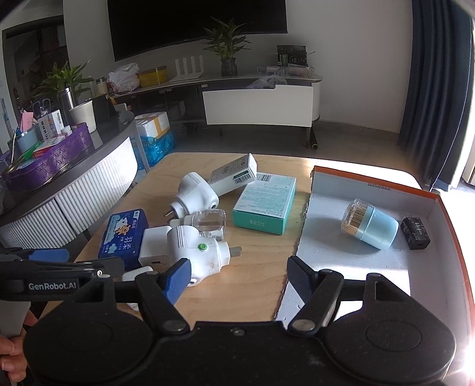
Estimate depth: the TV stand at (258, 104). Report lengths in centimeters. about 103.9 cm
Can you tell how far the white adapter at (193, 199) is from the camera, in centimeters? about 28.8 cm
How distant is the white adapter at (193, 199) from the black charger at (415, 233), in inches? about 11.9 in
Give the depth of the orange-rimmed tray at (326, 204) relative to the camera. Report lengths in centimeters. about 31.3 cm
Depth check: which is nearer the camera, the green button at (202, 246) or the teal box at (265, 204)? the green button
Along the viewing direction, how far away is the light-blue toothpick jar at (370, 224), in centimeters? about 22.7 cm
